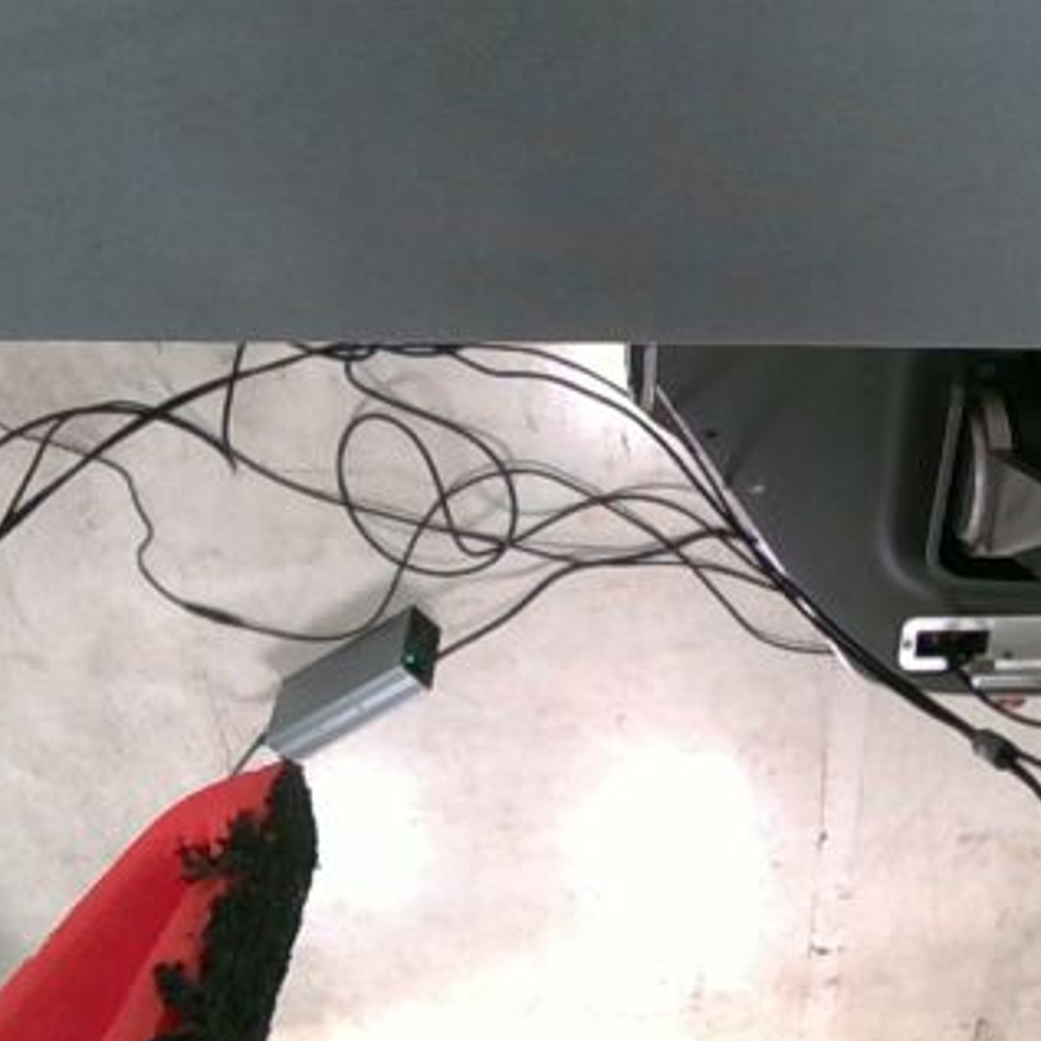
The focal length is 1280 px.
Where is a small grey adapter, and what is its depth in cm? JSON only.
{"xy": [356, 681], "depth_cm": 140.2}
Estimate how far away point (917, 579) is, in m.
1.001
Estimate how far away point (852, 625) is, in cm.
102.8
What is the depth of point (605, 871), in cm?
175.2
